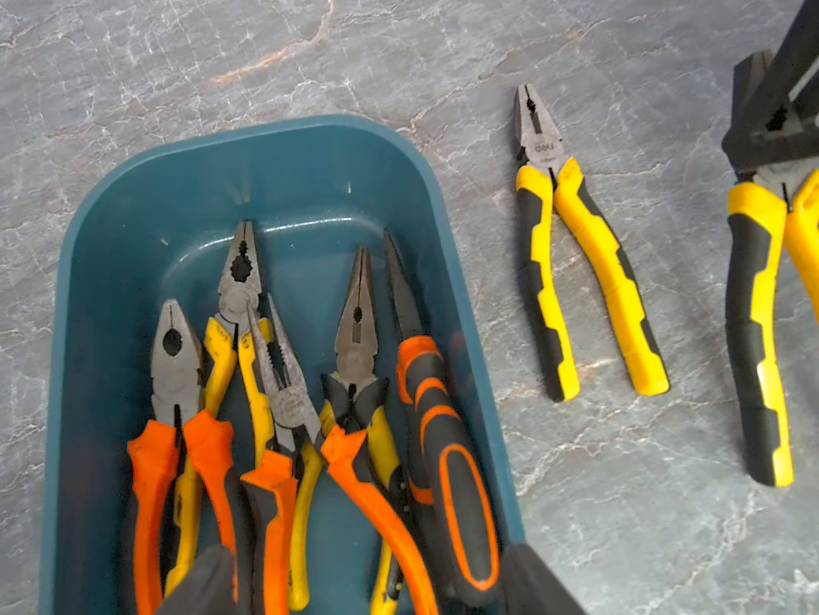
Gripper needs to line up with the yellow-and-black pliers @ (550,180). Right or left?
right
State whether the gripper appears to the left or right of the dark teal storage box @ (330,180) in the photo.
right
